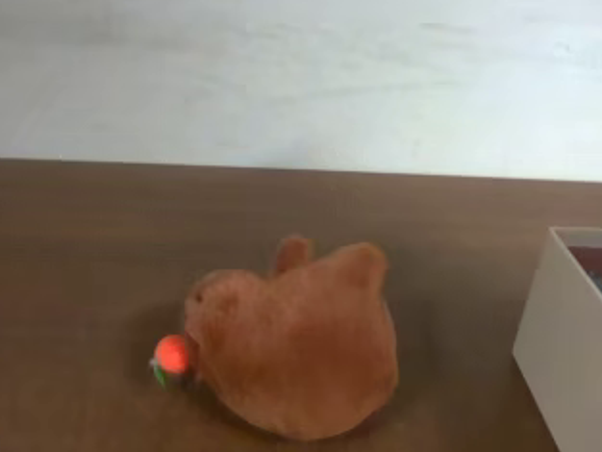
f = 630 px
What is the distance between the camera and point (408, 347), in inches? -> 15.4 in
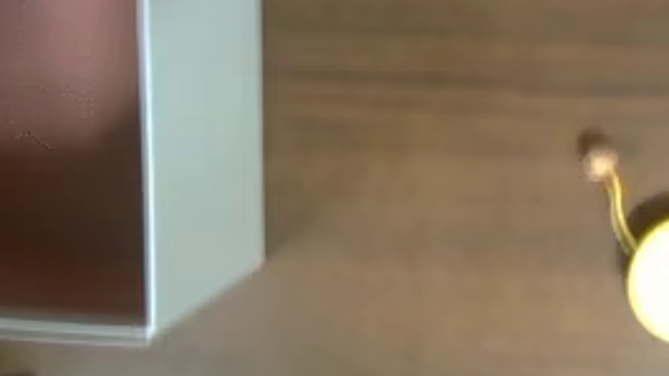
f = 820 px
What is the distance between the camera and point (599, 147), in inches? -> 12.1 in
